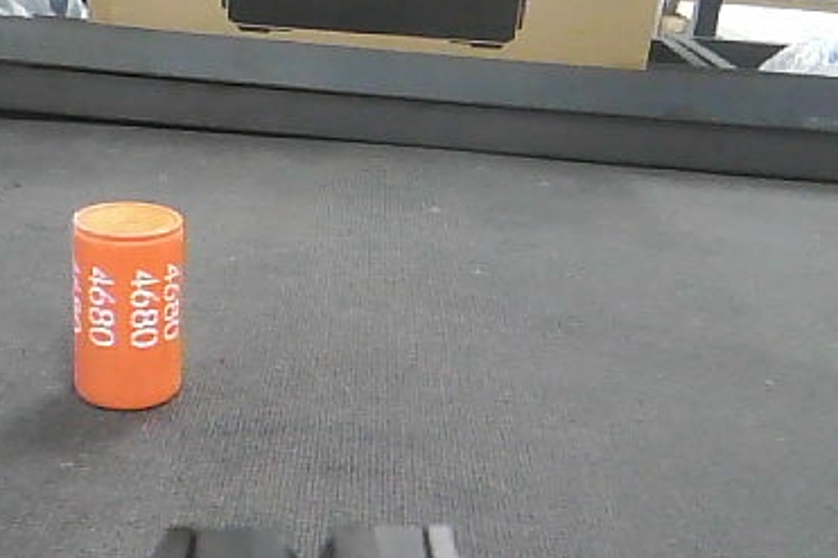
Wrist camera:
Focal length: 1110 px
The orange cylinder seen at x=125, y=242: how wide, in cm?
About 4.3 cm
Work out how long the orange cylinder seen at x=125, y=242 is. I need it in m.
About 0.085 m
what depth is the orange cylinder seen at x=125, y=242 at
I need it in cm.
About 43.5 cm
